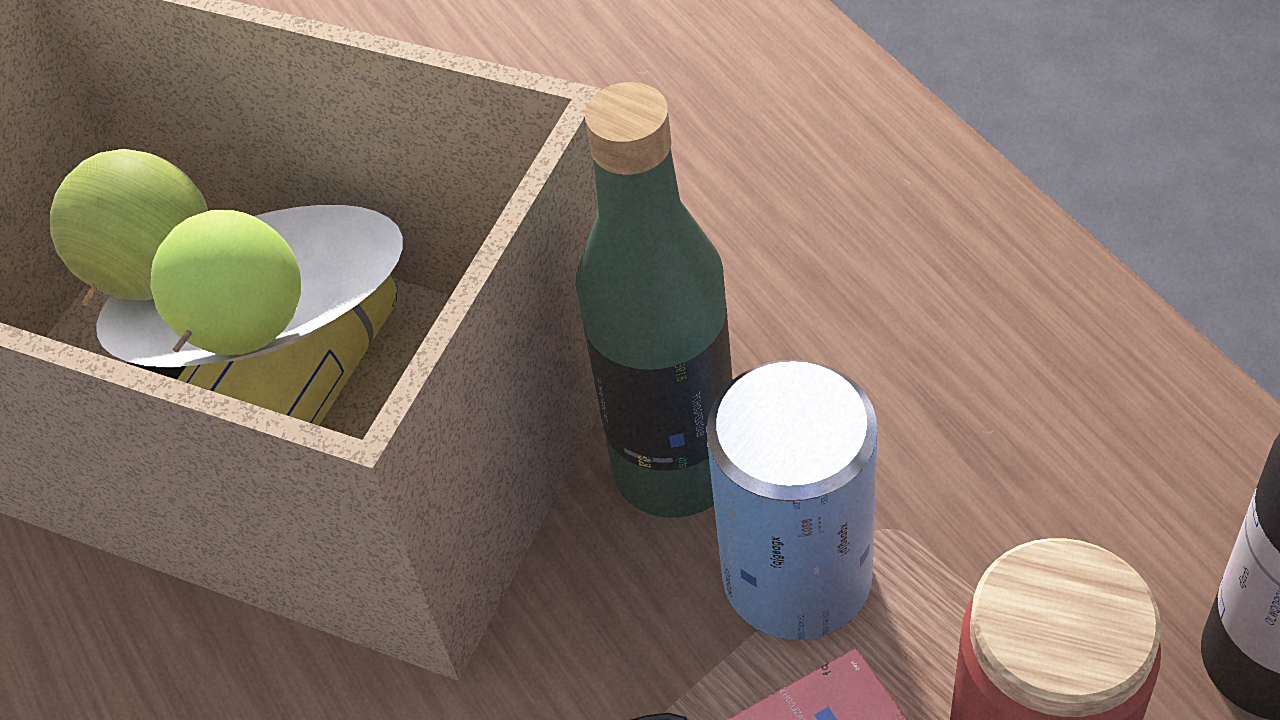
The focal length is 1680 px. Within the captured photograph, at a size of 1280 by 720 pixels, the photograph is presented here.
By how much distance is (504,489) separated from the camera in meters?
0.72

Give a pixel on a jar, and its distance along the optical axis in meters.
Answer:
(1058, 637), 0.568 meters

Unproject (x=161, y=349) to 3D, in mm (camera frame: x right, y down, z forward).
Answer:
(-206, -5, 720)

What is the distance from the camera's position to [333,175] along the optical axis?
0.81 metres

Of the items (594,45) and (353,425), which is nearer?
(353,425)

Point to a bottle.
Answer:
[650,309]

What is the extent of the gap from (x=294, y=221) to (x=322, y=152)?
3.6 centimetres

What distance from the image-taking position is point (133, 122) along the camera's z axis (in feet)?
2.79

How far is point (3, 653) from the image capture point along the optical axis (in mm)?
760

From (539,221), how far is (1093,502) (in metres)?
0.28

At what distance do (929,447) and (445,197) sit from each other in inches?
10.05

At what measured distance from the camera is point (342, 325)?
0.79m

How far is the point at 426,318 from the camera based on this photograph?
850 millimetres

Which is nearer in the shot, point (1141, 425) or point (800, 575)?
point (800, 575)

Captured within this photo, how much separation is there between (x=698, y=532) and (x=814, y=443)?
0.14 meters

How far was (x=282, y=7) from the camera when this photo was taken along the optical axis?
1.01m

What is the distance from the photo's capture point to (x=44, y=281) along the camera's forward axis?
85.3 cm

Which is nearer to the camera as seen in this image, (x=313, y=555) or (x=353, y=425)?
(x=313, y=555)

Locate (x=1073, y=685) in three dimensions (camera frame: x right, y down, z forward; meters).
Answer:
(0.144, 0.108, 0.558)
